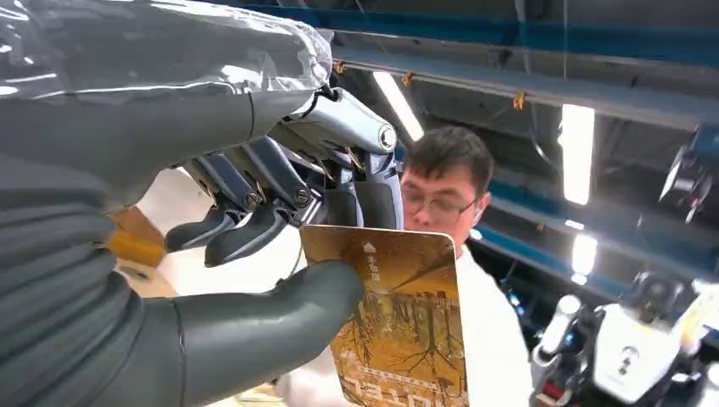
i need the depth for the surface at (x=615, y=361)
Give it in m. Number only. 1.58
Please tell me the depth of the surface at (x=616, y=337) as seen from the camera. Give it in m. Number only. 1.61
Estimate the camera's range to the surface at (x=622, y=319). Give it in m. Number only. 1.63
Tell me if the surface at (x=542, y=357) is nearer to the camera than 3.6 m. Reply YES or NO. YES
